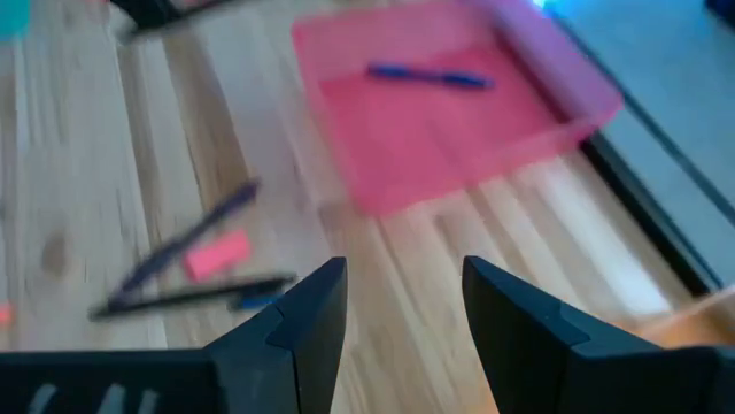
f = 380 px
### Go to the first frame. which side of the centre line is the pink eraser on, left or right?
Left

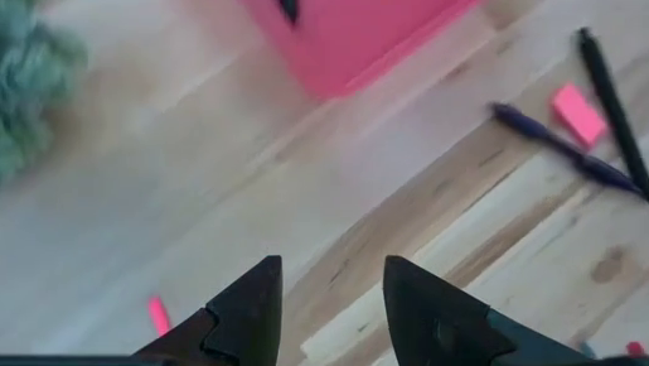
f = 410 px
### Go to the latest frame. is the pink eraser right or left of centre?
Right

